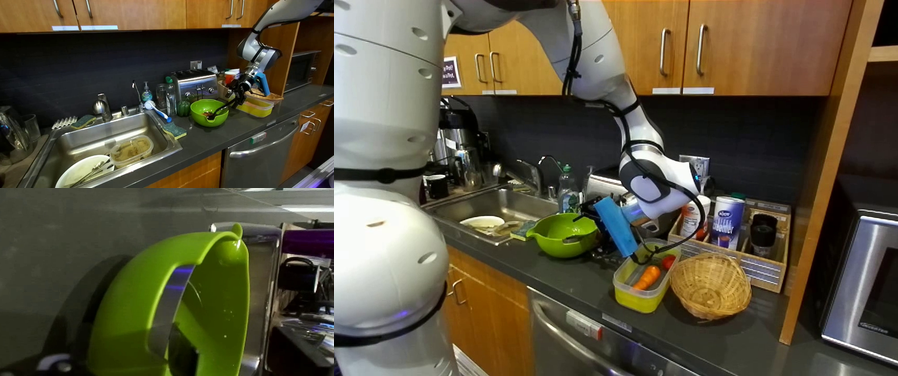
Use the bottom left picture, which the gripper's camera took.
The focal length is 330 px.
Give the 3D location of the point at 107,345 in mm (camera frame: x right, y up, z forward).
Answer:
(-37, -39, 196)

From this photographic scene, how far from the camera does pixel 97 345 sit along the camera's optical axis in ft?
0.671

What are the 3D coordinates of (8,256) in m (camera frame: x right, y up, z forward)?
(-0.092, 0.015, 0.181)

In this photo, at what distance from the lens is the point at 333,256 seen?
967 millimetres

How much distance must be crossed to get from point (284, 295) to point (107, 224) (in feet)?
3.225

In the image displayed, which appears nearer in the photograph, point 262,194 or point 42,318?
point 42,318

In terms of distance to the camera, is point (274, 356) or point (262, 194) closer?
point (274, 356)

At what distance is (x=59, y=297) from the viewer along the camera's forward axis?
0.223 meters

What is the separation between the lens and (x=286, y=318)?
3.523 ft

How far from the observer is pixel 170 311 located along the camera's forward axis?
189mm

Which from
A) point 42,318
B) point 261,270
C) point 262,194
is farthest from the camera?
point 262,194

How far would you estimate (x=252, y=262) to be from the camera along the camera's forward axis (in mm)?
988

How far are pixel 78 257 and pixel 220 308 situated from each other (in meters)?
0.162

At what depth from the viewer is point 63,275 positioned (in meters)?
0.224

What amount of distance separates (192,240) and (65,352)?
124 mm

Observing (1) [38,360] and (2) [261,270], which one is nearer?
(1) [38,360]

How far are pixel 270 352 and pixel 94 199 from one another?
0.161m

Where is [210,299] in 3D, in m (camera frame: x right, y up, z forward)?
(0.043, -0.017, 0.338)

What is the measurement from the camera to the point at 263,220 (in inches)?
29.08

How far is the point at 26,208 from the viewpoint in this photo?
18.9 centimetres

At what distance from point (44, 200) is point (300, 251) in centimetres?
92.1

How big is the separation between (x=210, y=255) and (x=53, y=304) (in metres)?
0.153

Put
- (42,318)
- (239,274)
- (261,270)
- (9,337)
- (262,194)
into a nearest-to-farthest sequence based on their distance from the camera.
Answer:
(9,337) → (42,318) → (239,274) → (261,270) → (262,194)
